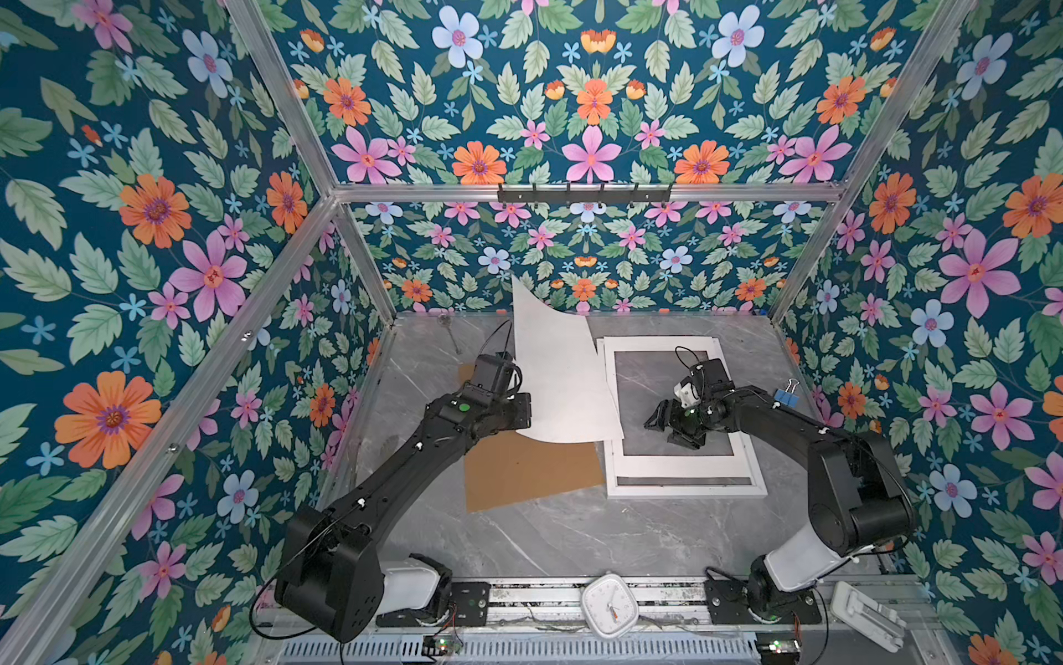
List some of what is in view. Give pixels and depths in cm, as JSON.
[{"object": "white square clock", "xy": [609, 605], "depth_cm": 72.0}, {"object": "white plastic holder", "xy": [881, 624], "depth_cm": 71.2}]
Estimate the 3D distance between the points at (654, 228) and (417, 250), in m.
0.630
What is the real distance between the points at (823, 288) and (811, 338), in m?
0.137
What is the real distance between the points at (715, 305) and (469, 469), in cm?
85.3
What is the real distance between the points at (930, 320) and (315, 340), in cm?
126.0
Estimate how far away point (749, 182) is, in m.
0.949
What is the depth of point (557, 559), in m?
0.806
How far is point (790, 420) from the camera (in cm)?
57.0
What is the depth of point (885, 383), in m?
0.864
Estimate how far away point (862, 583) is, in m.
0.785
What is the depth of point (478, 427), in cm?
58.4
